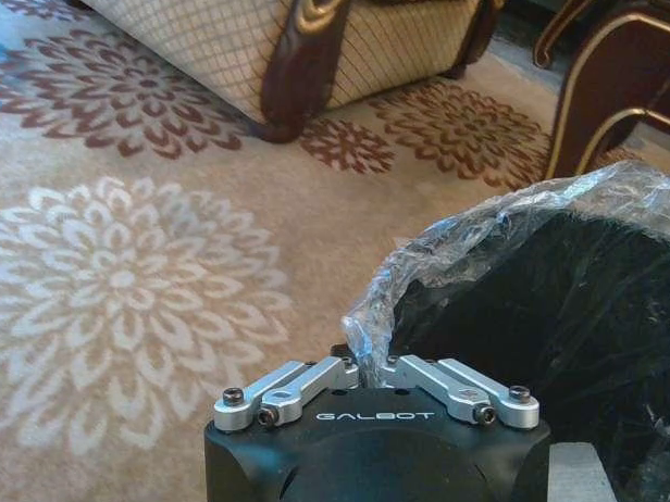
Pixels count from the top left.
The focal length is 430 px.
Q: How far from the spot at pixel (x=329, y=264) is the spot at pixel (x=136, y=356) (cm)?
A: 30.4 centimeters
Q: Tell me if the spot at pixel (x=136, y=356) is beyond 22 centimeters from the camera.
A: yes
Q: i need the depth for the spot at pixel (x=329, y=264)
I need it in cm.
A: 68.0 centimeters
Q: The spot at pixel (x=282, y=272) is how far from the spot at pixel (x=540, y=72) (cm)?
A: 162.5 centimeters
